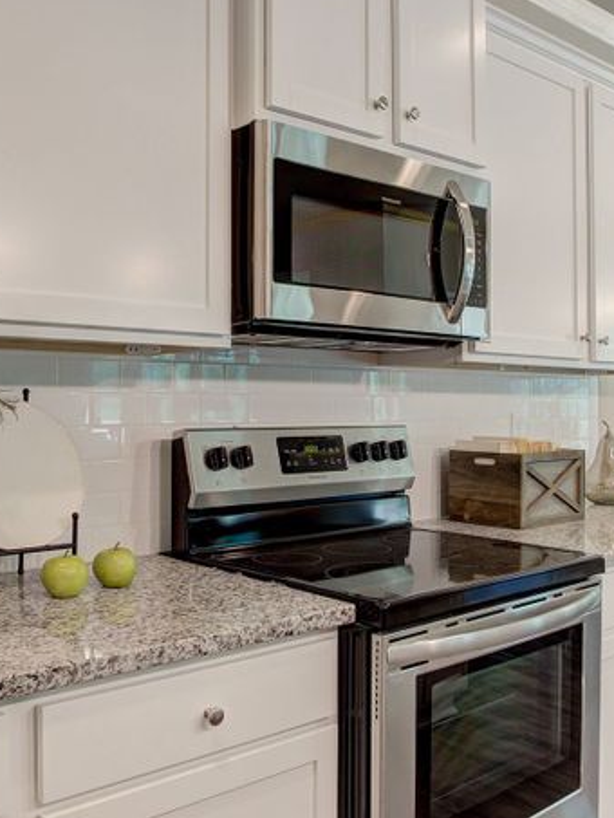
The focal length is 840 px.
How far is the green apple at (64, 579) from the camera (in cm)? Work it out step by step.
Endpoints: (39, 576), (89, 576)
Real size: about 8.8 cm
Size in pixels = 89 - 39 = 50 px
Distance = focal length * real size / size in pixels = 840 * 8.8 / 50 = 147.8 cm
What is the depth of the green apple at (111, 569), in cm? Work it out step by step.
Endpoints: (91, 566), (137, 566)
Real size: about 8.7 cm
Size in pixels = 137 - 91 = 46 px
Distance = focal length * real size / size in pixels = 840 * 8.7 / 46 = 158.9 cm
